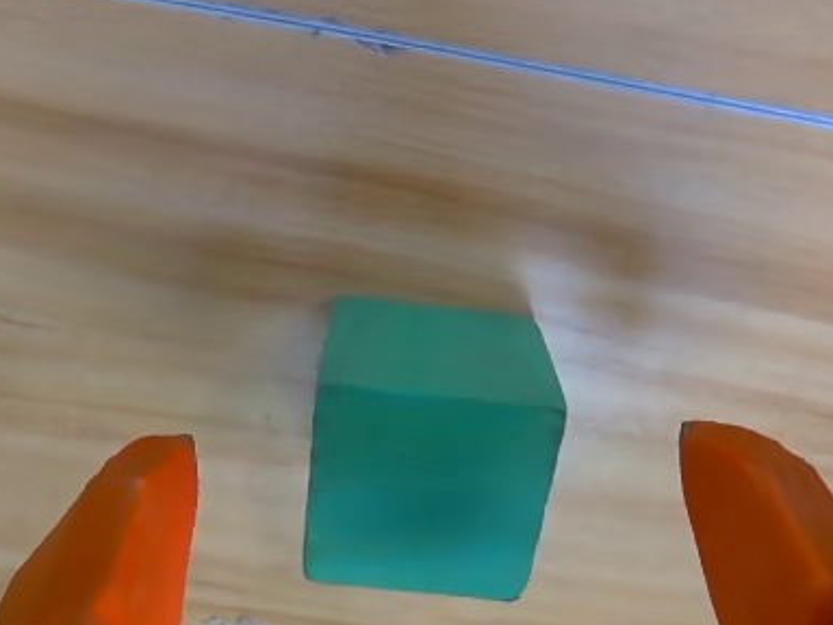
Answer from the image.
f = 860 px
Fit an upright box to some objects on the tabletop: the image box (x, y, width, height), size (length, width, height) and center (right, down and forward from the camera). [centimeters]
- green cube: [304, 297, 262, 302], [4.0, 3.9, 4.1], [0.2, 2.3, 16.0] cm

